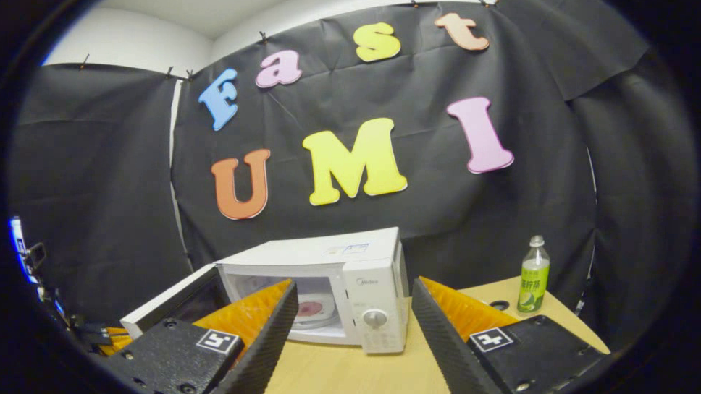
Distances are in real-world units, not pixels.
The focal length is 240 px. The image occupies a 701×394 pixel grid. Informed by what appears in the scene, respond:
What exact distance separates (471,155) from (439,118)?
19.0 centimetres

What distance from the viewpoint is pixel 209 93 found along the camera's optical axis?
97.8cm

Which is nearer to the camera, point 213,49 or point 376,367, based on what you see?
point 376,367

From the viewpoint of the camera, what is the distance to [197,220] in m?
0.951

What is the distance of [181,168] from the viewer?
0.983 meters

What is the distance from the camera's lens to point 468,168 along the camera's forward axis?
72.1cm

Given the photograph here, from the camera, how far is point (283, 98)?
35.68 inches

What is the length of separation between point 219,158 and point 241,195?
0.802 ft

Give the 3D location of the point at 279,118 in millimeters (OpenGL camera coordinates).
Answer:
(-304, 382, -909)

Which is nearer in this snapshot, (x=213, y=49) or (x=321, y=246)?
(x=321, y=246)

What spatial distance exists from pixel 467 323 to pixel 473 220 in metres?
0.743

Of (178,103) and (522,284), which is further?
(178,103)

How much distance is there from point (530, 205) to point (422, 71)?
28.11 inches

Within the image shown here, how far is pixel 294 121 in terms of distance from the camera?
0.898 meters

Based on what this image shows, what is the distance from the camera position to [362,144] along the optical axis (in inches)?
32.98

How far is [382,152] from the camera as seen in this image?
818 mm

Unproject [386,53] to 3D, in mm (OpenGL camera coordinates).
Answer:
(156, 684, -801)

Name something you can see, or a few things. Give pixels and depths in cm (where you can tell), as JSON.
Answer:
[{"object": "tabletop", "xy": [344, 382]}, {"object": "green bottle", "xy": [534, 277], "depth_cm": 35.0}, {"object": "plate", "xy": [313, 310], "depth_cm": 55.8}, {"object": "microwave", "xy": [344, 289], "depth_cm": 39.8}]
